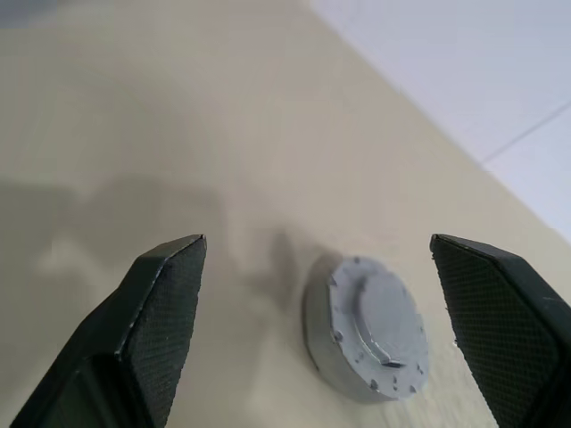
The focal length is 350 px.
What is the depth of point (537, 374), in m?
0.061
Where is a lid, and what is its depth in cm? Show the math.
Position in the image: (384, 317)
Edges: (356, 256), (372, 402)
Size in the image = sqrt((372 - 356)^2 + (402 - 256)^2) = 147 px
Real size ≈ 8.4 cm
Distance = focal length * real size / size in the image = 350 * 8.4 / 147 = 20.0 cm
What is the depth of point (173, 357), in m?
0.078
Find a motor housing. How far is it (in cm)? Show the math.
Position in the image: (331, 351)
Edges: (357, 257), (371, 402)
Size in the image = sqrt((371 - 357)^2 + (402 - 257)^2) = 146 px
Real size ≈ 8.4 cm
Distance = focal length * real size / size in the image = 350 * 8.4 / 146 = 20.1 cm
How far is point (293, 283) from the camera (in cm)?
23.3
